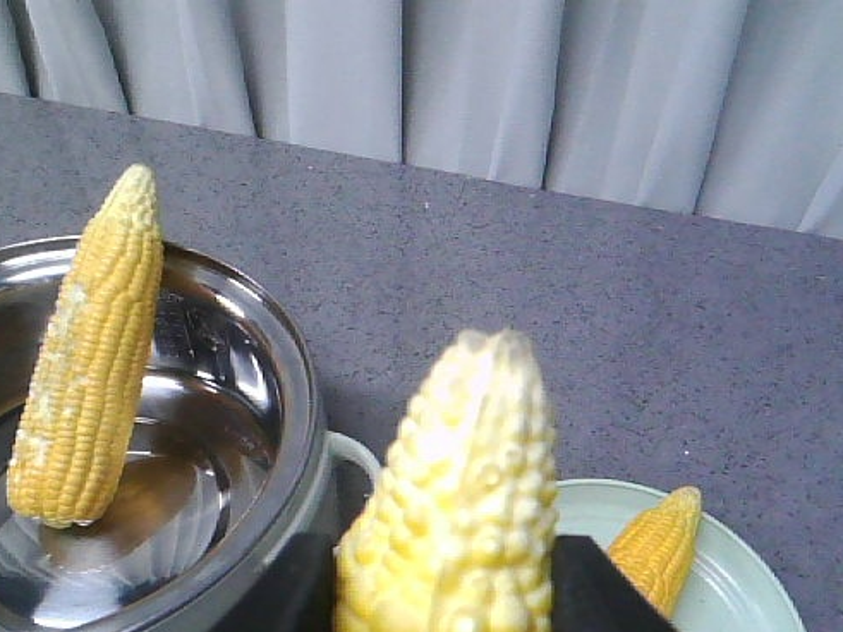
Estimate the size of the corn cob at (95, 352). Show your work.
Actual size ≈ 18.5 cm
Opposite edges: (49, 523), (146, 167)
Size in the image = sqrt((146 - 49)^2 + (523 - 167)^2) = 369 px
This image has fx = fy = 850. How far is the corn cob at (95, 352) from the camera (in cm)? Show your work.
Distance = focal length * actual size / size in the image = 850 * 18.5 / 369 = 42.6 cm
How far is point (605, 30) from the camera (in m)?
0.652
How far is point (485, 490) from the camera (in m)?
0.110
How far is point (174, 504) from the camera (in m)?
0.478
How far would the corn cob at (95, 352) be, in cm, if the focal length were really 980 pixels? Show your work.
Distance = focal length * actual size / size in the image = 980 * 18.5 / 369 = 49.1 cm
